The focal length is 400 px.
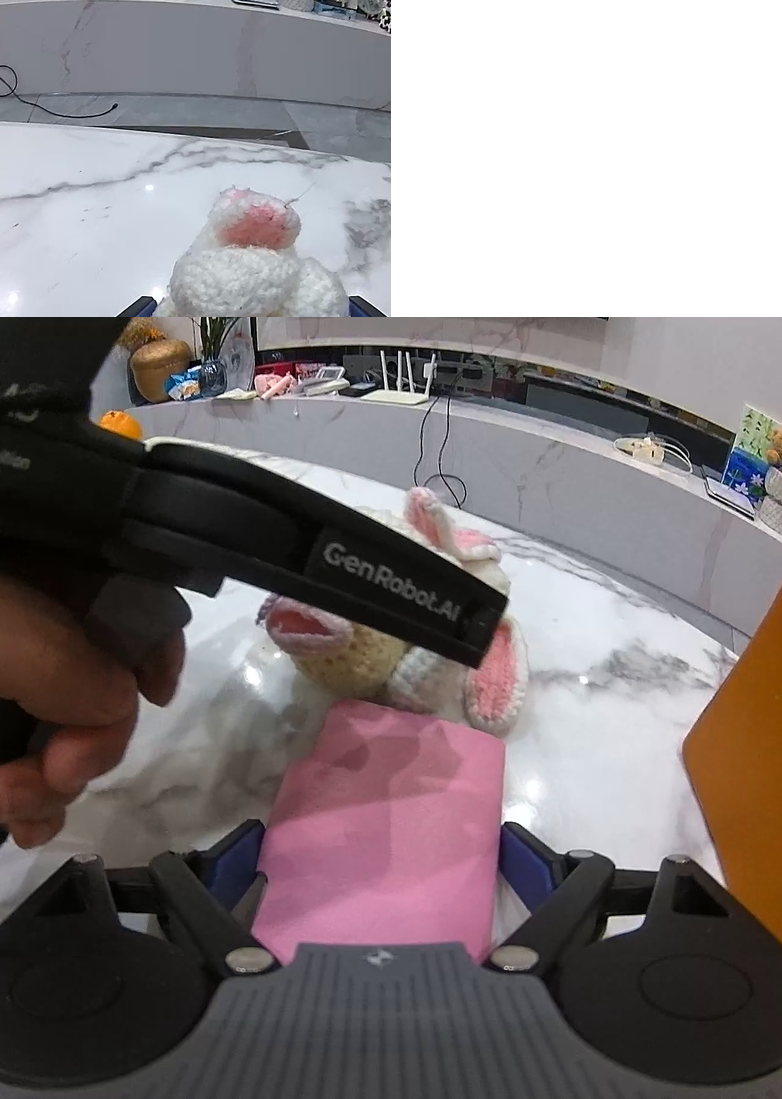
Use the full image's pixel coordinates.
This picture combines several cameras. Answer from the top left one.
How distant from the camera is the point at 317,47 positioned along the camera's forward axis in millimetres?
1244

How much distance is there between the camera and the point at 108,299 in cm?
19.1

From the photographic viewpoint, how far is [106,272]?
20.5cm

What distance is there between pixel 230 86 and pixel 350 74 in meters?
0.428

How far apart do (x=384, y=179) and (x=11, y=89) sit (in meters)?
1.181

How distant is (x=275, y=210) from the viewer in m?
0.126

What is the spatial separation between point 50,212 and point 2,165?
0.222 feet

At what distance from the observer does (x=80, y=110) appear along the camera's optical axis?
1158 mm

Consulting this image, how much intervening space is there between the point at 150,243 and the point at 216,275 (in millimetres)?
118

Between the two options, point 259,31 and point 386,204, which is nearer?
point 386,204

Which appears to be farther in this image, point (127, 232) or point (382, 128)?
point (382, 128)

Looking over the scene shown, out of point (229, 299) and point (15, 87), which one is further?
point (15, 87)

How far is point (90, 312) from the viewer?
0.183 meters

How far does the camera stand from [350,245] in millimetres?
237

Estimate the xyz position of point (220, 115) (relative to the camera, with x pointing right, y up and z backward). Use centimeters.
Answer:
(7.4, 12.9, -120.6)

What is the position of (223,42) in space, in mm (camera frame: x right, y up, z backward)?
(77, 361, -1203)

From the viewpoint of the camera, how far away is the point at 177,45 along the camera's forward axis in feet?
3.908

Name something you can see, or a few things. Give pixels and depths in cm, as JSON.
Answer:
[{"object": "crocheted bunny", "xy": [246, 306], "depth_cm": 10.9}]
